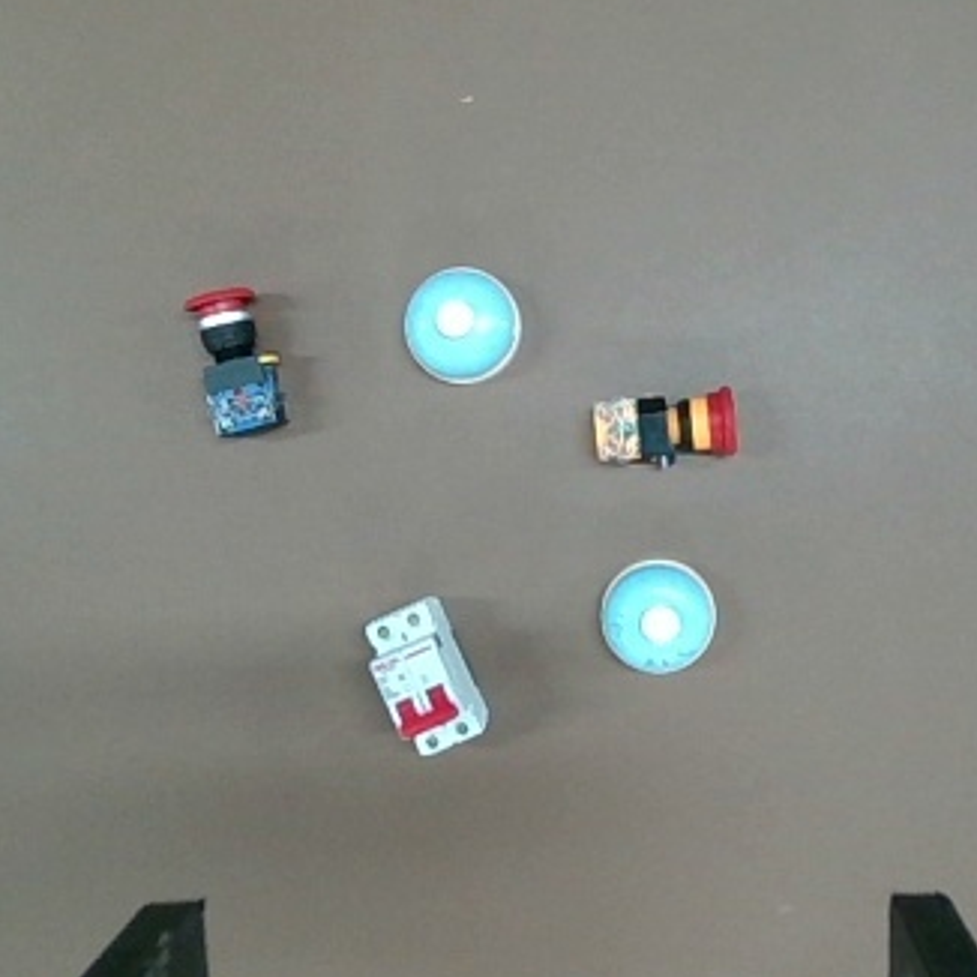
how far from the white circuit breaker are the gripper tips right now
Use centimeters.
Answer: I'd put it at 44.4 cm.
